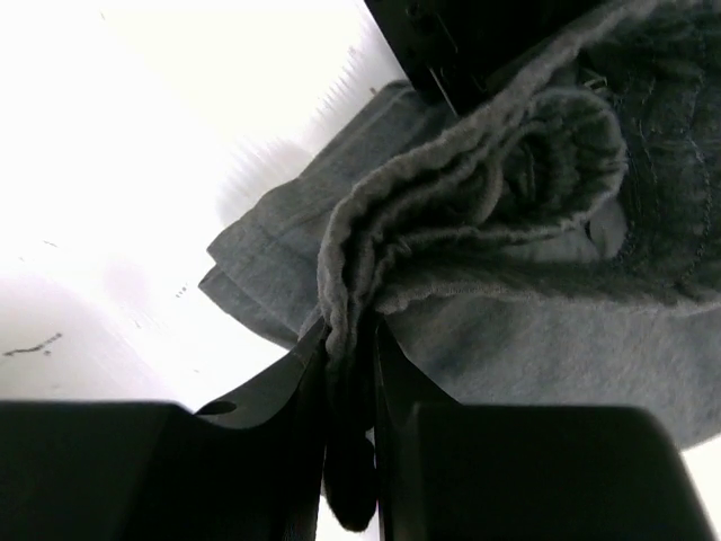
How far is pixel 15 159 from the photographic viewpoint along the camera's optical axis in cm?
23.4

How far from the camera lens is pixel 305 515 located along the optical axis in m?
0.09

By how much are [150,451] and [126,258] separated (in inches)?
9.71

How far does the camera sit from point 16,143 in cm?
23.1

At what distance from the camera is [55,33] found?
0.22 m

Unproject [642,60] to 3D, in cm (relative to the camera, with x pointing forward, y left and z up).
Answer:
(19.2, -12.0, 9.1)

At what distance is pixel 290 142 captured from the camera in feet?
0.75

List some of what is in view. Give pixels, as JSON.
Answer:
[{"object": "shorts", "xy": [451, 203]}]

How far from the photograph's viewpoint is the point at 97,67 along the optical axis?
8.66 inches

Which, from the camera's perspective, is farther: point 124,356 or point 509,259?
point 124,356

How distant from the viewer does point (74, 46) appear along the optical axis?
0.22 m

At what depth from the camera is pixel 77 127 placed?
22.8 cm

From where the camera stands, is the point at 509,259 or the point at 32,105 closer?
the point at 509,259

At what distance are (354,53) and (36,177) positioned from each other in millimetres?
182

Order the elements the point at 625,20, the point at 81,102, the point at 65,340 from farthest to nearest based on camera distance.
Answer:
the point at 65,340, the point at 81,102, the point at 625,20

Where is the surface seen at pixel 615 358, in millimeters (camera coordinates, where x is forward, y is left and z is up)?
(205, -114, -43)

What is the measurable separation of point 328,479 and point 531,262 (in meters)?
0.13

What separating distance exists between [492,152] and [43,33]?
226 millimetres
